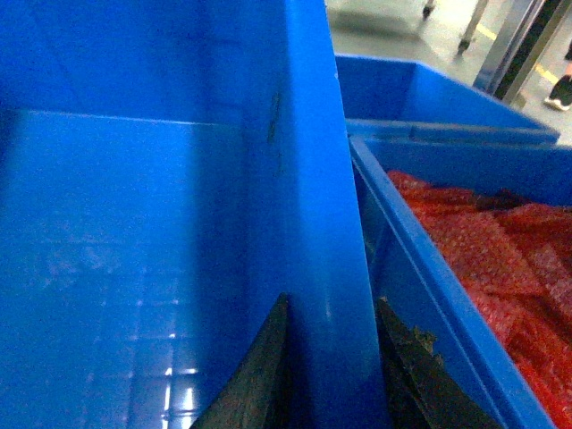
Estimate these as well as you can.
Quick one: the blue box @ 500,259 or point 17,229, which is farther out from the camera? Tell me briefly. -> The blue box @ 500,259, I'd say.
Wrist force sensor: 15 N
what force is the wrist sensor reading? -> The wrist force sensor reads 15 N.
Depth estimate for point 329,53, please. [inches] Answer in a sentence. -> It's 5.0 inches away.
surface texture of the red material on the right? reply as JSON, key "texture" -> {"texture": "rough and mottled"}
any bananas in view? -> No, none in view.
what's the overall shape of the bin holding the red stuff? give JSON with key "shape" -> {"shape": "rectangular"}
